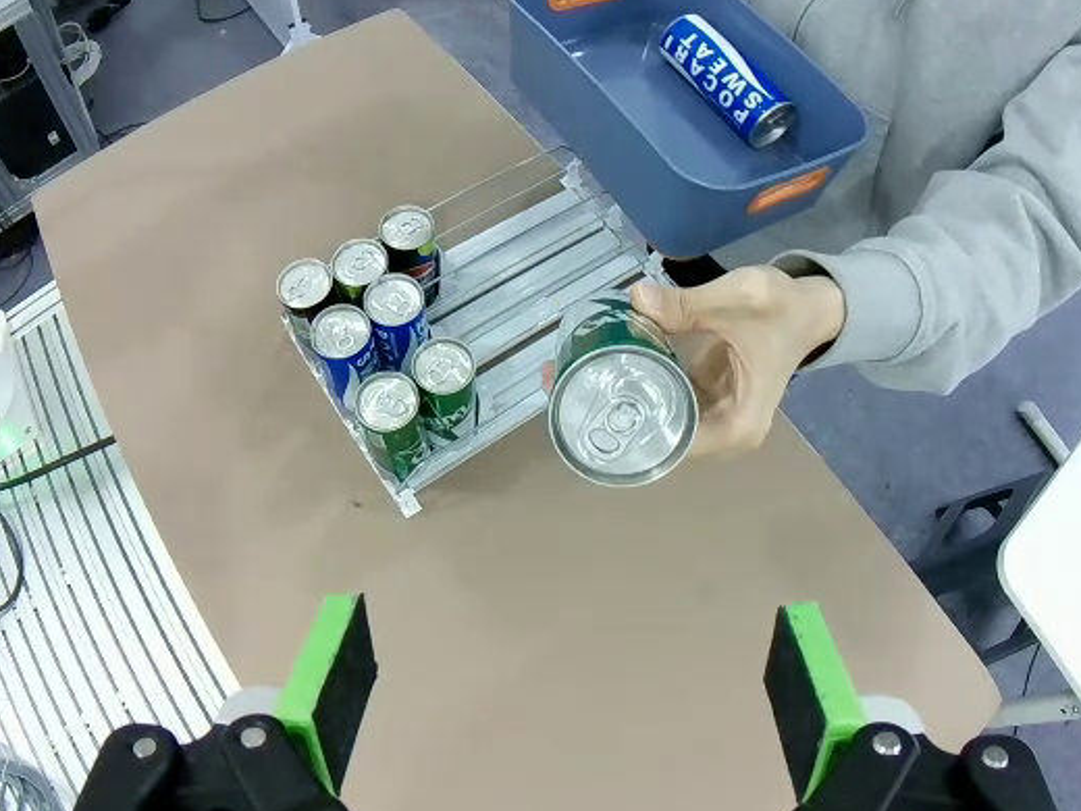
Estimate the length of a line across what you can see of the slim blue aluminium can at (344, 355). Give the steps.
True span ~ 4.4 cm
Edge pixels: (325, 364), (373, 344)
Span in pixels = sqrt((373 - 325)**2 + (364 - 344)**2) = 52 px
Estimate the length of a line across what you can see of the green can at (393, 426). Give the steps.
True span ~ 4.5 cm
Edge pixels: (364, 432), (419, 422)
Span in pixels = sqrt((419 - 364)**2 + (432 - 422)**2) = 56 px
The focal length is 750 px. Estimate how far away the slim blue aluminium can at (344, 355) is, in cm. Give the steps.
Distance = focal length * true span / span in pixels = 750 * 4.4 / 52 = 63.5 cm
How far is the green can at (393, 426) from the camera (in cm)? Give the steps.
Distance = focal length * true span / span in pixels = 750 * 4.5 / 56 = 60.3 cm
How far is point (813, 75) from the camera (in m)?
0.56
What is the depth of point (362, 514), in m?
0.68
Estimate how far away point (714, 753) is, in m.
0.62
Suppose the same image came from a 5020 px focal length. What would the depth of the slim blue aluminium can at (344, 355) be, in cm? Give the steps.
Distance = focal length * true span / span in pixels = 5020 * 4.4 / 52 = 424.8 cm
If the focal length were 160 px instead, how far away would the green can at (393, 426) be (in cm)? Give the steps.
Distance = focal length * true span / span in pixels = 160 * 4.5 / 56 = 12.9 cm
